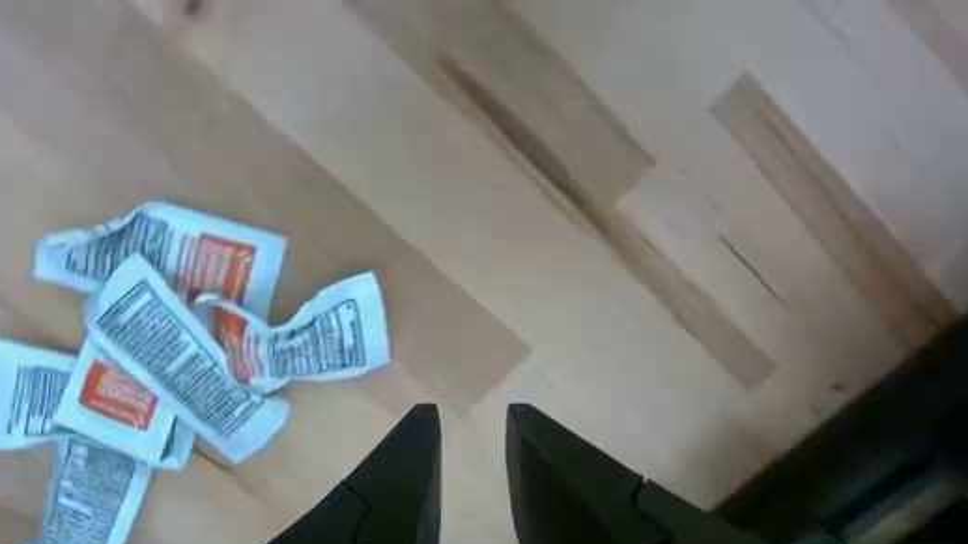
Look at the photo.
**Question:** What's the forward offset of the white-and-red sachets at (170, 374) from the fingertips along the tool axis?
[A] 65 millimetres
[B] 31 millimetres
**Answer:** A

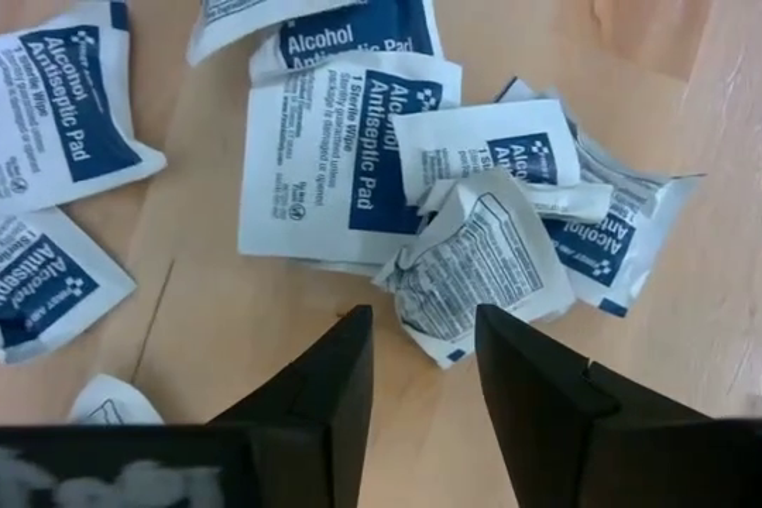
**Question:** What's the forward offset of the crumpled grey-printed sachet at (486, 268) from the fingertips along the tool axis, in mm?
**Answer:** 7 millimetres

